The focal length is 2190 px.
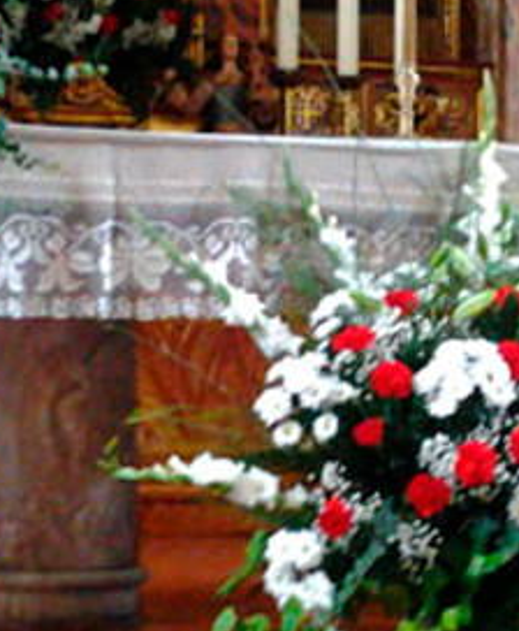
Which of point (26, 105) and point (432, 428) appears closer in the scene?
point (432, 428)

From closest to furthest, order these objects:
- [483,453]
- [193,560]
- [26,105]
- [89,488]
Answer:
1. [483,453]
2. [89,488]
3. [193,560]
4. [26,105]

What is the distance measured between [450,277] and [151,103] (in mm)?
3766

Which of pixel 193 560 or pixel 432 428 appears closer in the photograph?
pixel 432 428

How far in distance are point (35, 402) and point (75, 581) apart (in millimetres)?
397

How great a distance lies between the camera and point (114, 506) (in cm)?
483

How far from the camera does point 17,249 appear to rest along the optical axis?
15.4 feet

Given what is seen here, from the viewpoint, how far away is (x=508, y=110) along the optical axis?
334 inches

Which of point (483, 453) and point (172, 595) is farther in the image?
point (172, 595)

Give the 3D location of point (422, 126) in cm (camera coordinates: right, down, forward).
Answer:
(64, -74, 860)

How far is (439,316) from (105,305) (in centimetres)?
76

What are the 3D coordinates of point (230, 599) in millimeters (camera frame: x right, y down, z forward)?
(-69, 683, 5301)

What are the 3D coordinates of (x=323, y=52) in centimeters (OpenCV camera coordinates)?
(25, -103, 858)

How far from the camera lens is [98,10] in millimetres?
7887

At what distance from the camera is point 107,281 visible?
4.71 meters

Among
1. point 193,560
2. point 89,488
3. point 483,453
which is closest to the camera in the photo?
point 483,453

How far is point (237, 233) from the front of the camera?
4856mm

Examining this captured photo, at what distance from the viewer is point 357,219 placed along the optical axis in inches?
196

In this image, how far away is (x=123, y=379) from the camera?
490cm

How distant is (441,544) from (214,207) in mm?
1045

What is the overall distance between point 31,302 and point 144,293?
28 cm

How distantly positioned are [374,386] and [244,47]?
4.34 metres

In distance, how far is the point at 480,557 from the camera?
13.3ft
